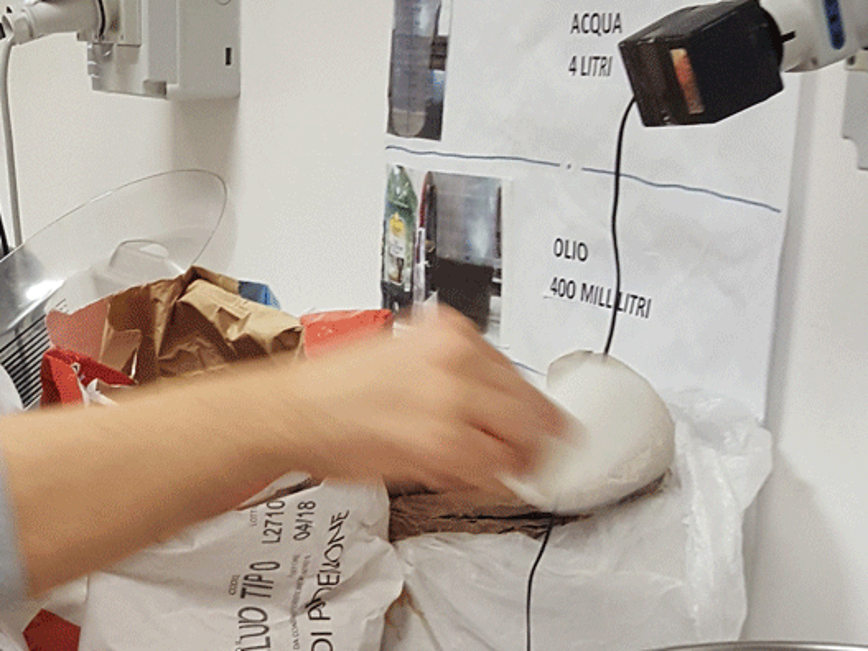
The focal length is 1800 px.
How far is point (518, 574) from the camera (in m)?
1.097
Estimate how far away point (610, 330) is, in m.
1.177
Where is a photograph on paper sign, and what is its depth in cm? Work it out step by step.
Location: (443, 244)
Edge pixels: (415, 170), (490, 337)
Apparent size = √((490 - 415)² + (337 - 170)²) = 183 px
Actual size ≈ 13.3 cm
Distance = focal length · actual size / apparent size = 1800 · 13.3 / 183 = 130.8 cm
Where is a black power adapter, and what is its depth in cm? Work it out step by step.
Location: (704, 63)
Edge pixels: (631, 84), (783, 40)
Apparent size = √((783 - 631)² + (84 - 40)²) = 158 px
Actual size ≈ 8.4 cm
Distance = focal length · actual size / apparent size = 1800 · 8.4 / 158 = 95.7 cm
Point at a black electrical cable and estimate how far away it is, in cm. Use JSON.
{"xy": [608, 340], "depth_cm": 116.3}
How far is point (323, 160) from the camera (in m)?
1.505
